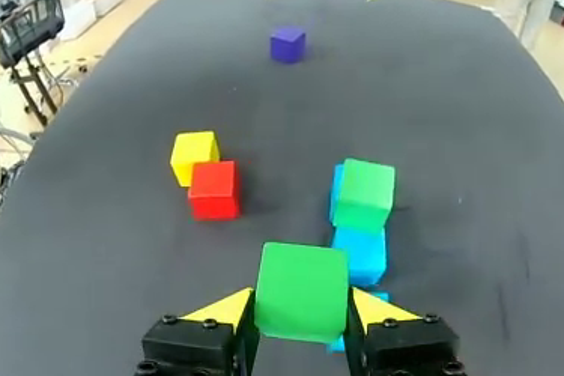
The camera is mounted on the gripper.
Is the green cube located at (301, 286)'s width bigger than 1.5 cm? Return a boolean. true
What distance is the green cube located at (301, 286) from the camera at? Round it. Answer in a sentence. Along the camera's viewing axis, the green cube located at (301, 286) is 9 cm out.
